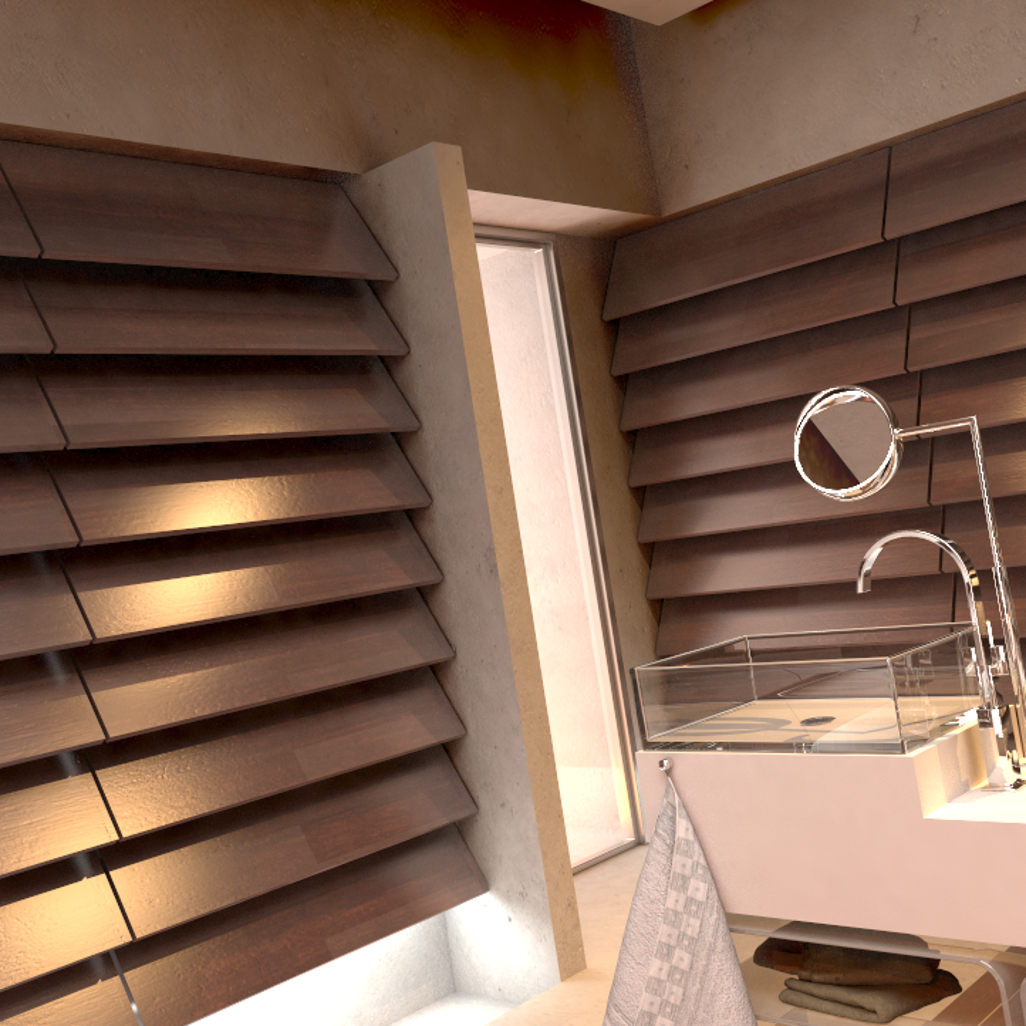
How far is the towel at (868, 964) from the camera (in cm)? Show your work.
Endpoints: (802, 961), (933, 977)
Actual span ≈ 19.4 cm
Span in the image = sqrt((933 - 802)^2 + (977 - 961)^2) = 132 px
Focal length ≈ 1260 px
Depth = focal length * actual span / span in the image = 1260 * 19.4 / 132 = 185.2 cm
